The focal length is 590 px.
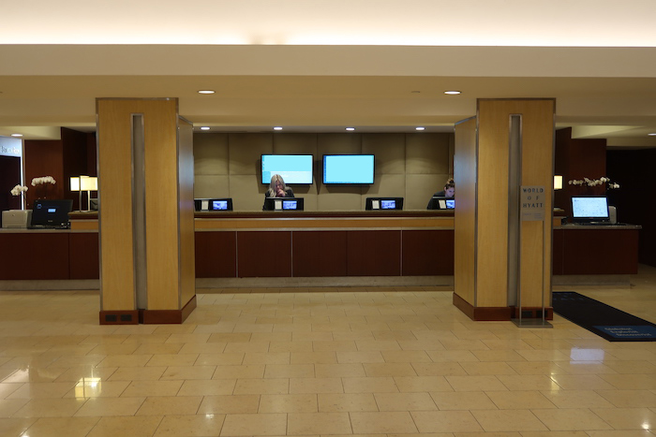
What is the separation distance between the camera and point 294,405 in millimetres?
4512

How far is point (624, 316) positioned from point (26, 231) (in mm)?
8643

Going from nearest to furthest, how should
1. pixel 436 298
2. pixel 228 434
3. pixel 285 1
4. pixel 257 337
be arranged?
1. pixel 228 434
2. pixel 285 1
3. pixel 257 337
4. pixel 436 298

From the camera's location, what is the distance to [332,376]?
5.16 meters

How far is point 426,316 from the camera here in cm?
743

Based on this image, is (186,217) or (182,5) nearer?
(182,5)

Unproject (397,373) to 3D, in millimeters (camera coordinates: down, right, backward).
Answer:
(1381, 620, -5230)

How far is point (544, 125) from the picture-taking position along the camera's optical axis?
6918mm

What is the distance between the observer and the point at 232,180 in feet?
45.8

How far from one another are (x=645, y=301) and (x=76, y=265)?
851cm

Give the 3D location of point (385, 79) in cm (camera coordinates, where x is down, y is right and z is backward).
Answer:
(-131, 54, -551)

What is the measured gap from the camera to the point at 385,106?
7812mm

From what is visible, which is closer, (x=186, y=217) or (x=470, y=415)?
(x=470, y=415)

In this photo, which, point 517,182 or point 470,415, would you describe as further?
point 517,182

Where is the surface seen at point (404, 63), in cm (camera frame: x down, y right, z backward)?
(-141, 69, -534)

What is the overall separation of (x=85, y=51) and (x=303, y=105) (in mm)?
2935

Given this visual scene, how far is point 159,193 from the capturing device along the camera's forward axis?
6863 millimetres

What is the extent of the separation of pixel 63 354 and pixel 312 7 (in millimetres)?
4104

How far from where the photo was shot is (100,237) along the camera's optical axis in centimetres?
690

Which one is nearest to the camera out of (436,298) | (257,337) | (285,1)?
(285,1)

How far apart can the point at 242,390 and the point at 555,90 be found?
4468 millimetres

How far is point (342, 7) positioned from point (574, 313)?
4892 millimetres

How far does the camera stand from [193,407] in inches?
176
